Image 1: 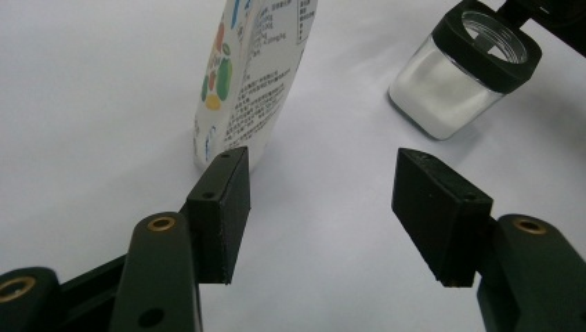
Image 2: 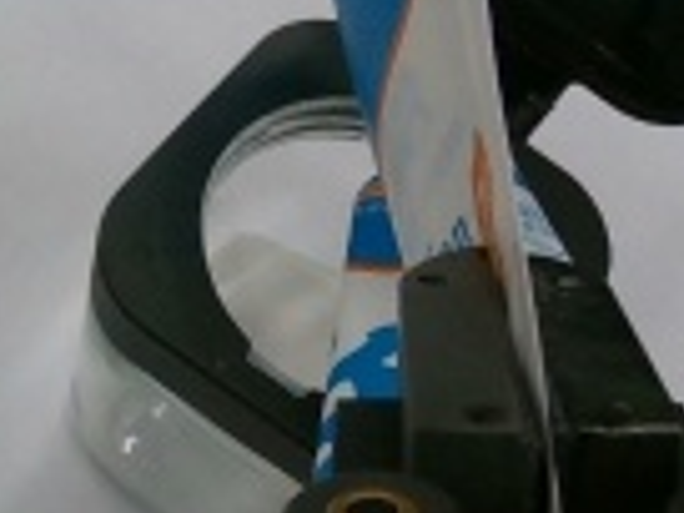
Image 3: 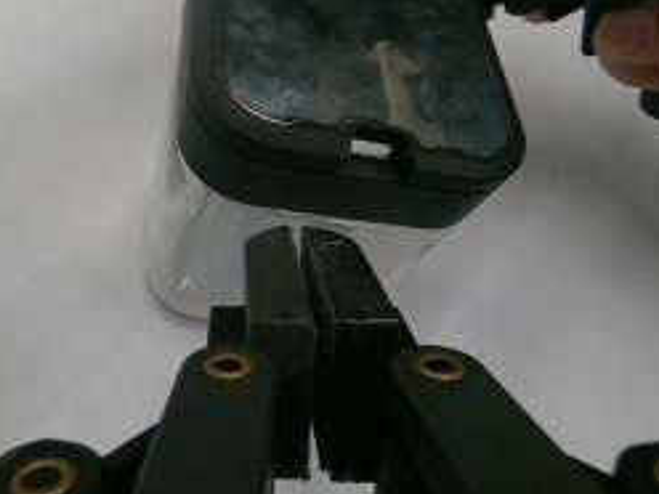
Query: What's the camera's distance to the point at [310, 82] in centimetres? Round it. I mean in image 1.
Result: I'd say 26 cm.
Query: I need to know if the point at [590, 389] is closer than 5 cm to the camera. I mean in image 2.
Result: Nope
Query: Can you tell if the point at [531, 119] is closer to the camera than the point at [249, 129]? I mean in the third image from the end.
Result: Nope
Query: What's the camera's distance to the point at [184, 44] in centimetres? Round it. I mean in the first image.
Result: About 24 cm.
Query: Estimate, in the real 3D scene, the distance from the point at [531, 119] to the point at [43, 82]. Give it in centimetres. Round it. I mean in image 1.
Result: About 45 cm.
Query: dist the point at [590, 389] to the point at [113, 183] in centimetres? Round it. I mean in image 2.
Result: Just about 20 cm.
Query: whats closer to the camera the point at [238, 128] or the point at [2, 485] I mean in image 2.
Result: Closer: the point at [238, 128]
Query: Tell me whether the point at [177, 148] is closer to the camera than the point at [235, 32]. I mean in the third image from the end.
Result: Nope
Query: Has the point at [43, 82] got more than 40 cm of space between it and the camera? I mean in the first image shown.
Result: Nope
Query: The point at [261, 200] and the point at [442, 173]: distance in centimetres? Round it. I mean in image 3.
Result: About 4 cm apart.
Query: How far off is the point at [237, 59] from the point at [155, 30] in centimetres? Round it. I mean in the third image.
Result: I'd say 14 cm.
